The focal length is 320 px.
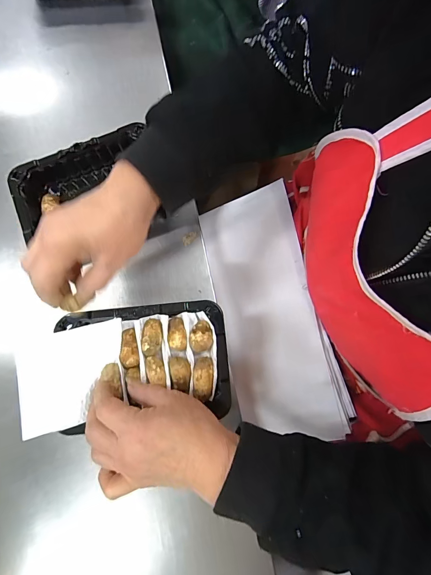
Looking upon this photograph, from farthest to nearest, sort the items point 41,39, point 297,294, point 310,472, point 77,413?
1. point 41,39
2. point 297,294
3. point 77,413
4. point 310,472

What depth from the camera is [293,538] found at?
0.247 metres

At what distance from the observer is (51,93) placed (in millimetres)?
458

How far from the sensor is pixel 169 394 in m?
0.305

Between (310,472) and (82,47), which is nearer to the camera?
(310,472)

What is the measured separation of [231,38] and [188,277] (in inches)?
15.81

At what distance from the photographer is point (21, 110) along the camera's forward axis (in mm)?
459

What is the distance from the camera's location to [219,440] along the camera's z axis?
274 mm

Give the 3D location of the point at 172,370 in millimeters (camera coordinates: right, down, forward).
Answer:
(-44, 86, 334)

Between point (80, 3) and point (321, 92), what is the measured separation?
445mm

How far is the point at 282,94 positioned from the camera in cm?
29.4

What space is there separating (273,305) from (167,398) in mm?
196

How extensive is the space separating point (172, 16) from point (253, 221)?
38.8cm

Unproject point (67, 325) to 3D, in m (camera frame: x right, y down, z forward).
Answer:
(-0.164, 0.042, 0.359)

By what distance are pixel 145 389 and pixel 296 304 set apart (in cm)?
21.8

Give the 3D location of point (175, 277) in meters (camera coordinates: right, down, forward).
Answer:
(-0.051, -0.013, 0.408)

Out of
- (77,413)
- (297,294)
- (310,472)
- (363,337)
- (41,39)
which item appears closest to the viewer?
(363,337)

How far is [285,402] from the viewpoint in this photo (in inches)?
15.60

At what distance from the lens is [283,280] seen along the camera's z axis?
425 millimetres

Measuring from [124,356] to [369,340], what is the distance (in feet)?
0.788

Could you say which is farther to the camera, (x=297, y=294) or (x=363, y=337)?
(x=297, y=294)

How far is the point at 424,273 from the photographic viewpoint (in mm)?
197

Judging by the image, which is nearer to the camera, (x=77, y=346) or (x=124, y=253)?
(x=124, y=253)
